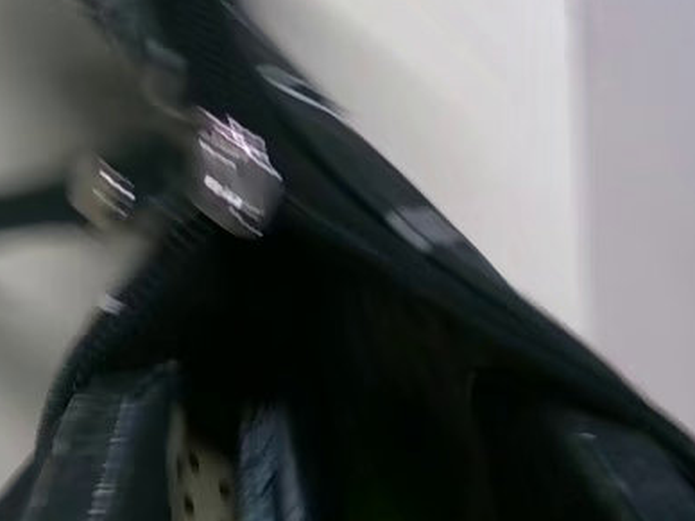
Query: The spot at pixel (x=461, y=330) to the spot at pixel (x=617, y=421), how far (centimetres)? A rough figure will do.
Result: I get 2 cm.
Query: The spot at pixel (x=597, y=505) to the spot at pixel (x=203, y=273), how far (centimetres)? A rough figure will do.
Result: I get 5 cm.
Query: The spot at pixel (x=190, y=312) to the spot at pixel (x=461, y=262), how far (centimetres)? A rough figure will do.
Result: I get 3 cm.
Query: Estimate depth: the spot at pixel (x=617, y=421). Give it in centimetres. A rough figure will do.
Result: Looks like 7 cm.
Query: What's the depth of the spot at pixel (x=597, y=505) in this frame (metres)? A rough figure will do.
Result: Approximately 0.06 m.
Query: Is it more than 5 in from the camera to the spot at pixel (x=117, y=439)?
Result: Nope.
